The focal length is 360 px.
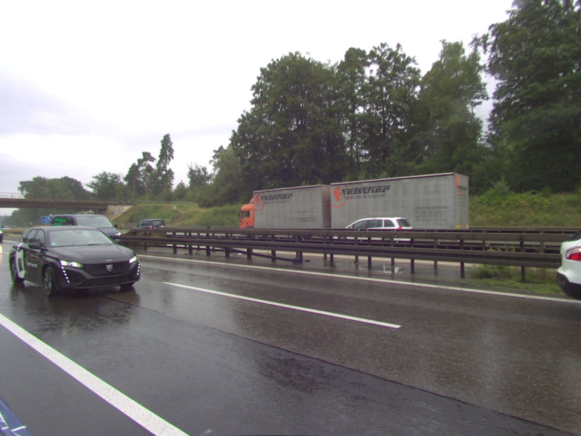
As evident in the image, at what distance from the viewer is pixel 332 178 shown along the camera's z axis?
5471 cm

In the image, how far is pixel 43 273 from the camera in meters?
7.36

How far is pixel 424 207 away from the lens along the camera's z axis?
2163 centimetres

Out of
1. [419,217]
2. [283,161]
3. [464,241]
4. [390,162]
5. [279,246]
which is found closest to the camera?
[464,241]

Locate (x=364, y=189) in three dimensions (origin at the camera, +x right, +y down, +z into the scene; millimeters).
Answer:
(4888, -1809, 24162)

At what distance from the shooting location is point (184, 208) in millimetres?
77813

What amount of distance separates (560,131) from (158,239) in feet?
140

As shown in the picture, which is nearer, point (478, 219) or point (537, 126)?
point (478, 219)

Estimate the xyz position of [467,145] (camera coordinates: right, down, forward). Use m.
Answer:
(20.00, -8.03, 41.80)

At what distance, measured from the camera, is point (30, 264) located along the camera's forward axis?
7.78 m

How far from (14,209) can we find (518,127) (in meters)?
85.0

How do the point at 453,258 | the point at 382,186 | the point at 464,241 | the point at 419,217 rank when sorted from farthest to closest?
the point at 382,186 → the point at 419,217 → the point at 464,241 → the point at 453,258

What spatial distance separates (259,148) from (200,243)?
149 feet

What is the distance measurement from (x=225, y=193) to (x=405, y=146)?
3482cm

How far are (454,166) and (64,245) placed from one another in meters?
44.3

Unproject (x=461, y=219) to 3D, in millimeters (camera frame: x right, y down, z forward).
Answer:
(9400, 67, 20323)

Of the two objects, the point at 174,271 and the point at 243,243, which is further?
the point at 243,243

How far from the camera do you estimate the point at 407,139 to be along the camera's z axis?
50.3 metres

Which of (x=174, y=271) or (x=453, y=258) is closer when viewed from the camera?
(x=453, y=258)

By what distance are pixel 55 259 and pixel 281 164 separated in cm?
4944

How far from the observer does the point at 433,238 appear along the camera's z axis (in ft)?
32.2

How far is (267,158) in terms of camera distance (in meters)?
57.1

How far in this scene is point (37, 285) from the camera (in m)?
8.00
